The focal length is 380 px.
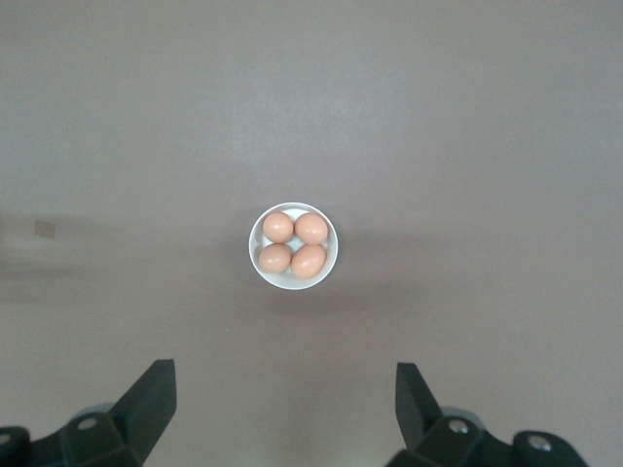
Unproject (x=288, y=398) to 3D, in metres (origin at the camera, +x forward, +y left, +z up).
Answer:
(0.594, 0.040, -0.259)

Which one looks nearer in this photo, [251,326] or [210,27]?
[210,27]

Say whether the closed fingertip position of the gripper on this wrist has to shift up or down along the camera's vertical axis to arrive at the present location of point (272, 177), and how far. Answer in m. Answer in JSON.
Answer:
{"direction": "up", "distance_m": 0.141}

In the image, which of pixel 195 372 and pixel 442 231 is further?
pixel 195 372

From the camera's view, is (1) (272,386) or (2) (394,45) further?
(1) (272,386)

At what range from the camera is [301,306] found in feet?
1.862

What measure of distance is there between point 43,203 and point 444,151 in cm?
58.1

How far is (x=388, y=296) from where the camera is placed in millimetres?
565

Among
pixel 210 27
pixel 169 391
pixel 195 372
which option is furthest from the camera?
pixel 195 372

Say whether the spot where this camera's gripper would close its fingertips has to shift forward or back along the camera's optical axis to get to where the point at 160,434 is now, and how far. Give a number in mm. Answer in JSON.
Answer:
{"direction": "back", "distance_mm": 31}

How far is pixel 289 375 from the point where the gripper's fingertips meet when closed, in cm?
45.3

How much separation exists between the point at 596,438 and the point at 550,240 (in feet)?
1.132

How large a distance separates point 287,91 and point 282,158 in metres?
0.090

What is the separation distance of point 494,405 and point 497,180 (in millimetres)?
356

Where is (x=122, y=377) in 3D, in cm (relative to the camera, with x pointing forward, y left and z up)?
(58.7, 30.1, -22.3)

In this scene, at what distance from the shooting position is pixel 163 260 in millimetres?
555

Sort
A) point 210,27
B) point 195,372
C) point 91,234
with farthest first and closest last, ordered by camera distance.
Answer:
point 195,372 → point 91,234 → point 210,27

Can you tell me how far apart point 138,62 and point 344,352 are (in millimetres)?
510

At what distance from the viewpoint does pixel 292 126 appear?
0.523m

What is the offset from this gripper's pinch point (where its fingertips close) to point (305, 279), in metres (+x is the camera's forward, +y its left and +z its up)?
(0.358, 0.001, -0.002)

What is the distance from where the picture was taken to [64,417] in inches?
23.55

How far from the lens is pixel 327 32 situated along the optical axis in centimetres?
50.2

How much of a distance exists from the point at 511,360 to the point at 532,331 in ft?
0.184

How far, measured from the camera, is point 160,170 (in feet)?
1.749

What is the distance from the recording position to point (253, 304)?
567 mm

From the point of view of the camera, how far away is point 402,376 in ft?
0.453

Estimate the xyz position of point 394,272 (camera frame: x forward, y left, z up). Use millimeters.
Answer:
(559, -120, -56)
